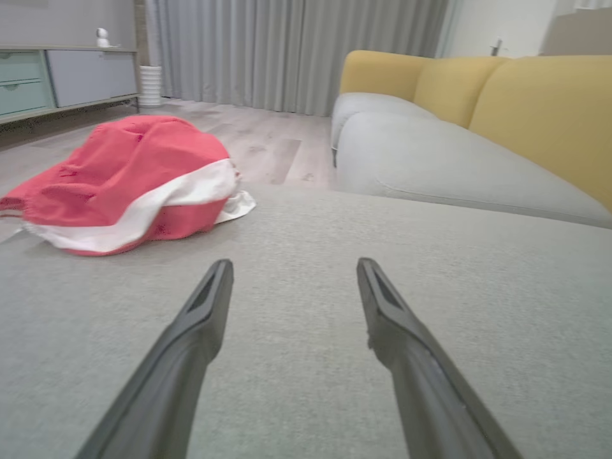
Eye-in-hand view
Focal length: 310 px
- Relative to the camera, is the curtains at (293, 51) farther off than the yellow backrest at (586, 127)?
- yes
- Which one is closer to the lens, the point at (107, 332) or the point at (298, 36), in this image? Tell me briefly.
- The point at (107, 332) is closest.
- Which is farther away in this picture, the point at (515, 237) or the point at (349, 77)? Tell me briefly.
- I think the point at (349, 77).
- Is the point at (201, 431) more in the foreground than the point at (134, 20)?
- yes
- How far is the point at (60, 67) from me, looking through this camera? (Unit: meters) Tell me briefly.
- I'd estimate 1.80 meters.
